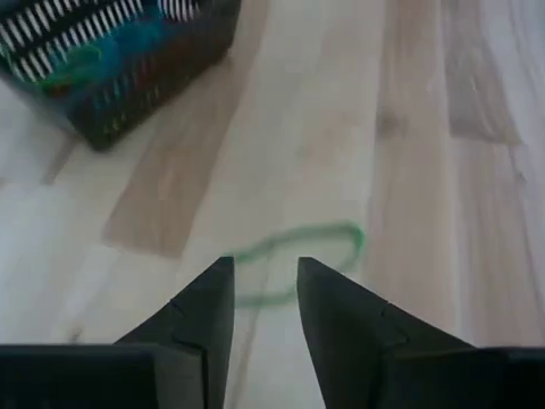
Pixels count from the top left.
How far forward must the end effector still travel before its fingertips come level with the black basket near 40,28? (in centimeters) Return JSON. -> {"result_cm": 15.5}
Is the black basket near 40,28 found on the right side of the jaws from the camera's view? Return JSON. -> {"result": false}
